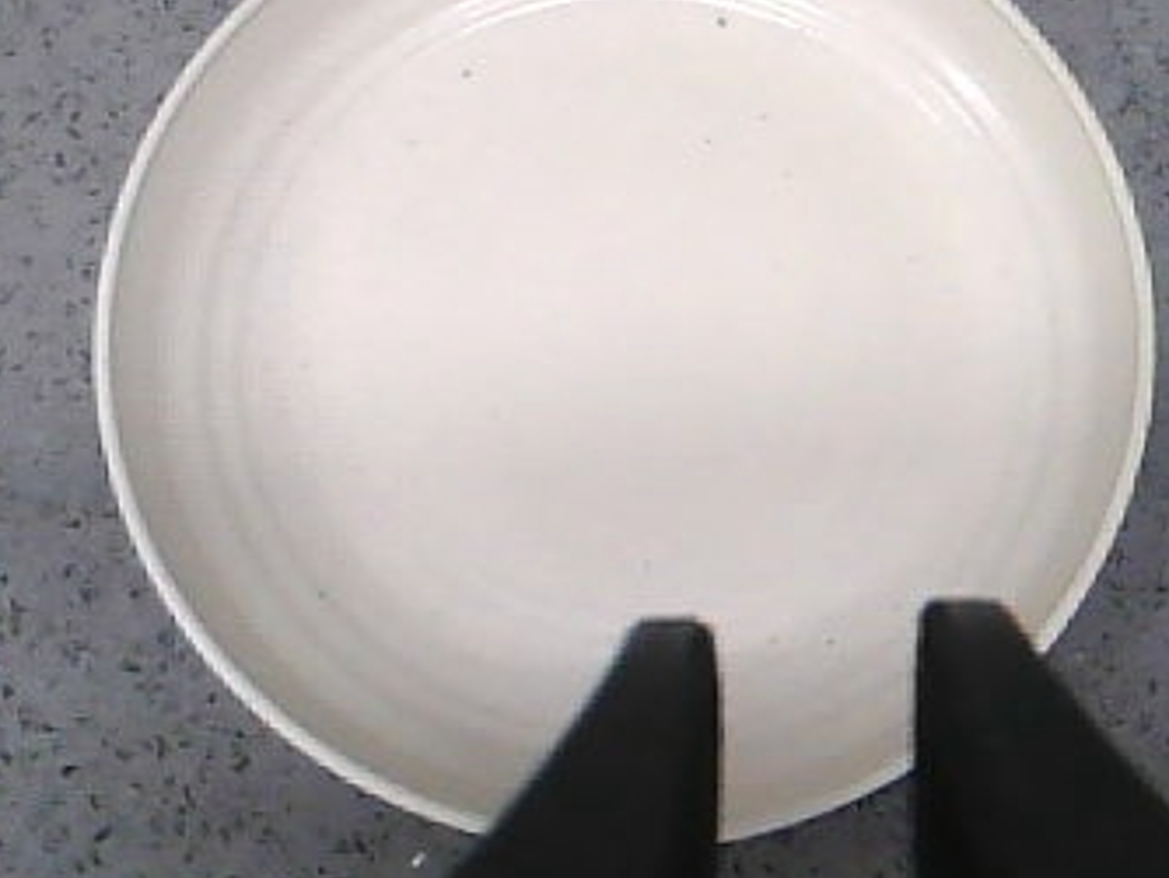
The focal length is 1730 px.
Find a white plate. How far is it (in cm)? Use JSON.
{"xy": [621, 243], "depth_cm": 35.5}
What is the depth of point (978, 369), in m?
0.350
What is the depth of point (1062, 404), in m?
0.340
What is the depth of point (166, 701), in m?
0.325
